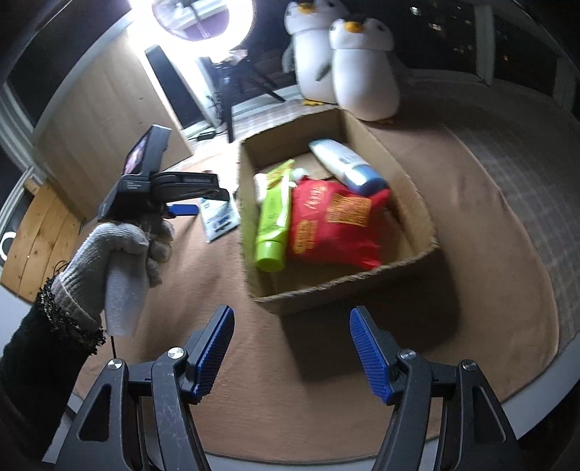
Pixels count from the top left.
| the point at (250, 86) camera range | 489 millimetres. |
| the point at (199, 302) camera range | 265 millimetres. |
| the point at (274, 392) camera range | 188 millimetres. |
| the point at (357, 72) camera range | 257 millimetres. |
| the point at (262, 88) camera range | 440 millimetres. |
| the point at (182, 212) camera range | 327 millimetres. |
